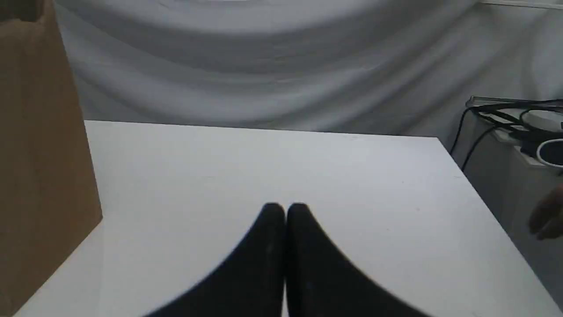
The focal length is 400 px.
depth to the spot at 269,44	1.199 m
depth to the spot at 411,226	0.482 m
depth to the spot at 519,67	1.232 m
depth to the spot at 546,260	1.054 m
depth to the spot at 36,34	0.332 m
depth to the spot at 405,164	0.622 m
